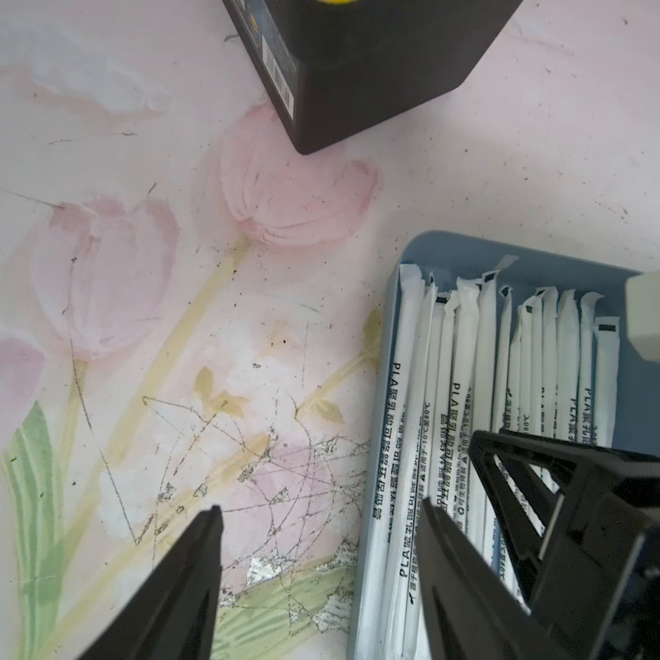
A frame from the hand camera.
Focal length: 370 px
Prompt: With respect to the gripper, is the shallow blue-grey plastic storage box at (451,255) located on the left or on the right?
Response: right

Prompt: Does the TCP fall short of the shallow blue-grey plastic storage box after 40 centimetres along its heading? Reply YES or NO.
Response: NO.

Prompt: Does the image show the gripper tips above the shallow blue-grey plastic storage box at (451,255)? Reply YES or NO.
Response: NO.

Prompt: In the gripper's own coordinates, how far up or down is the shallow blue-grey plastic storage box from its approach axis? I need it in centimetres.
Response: 1.6 up

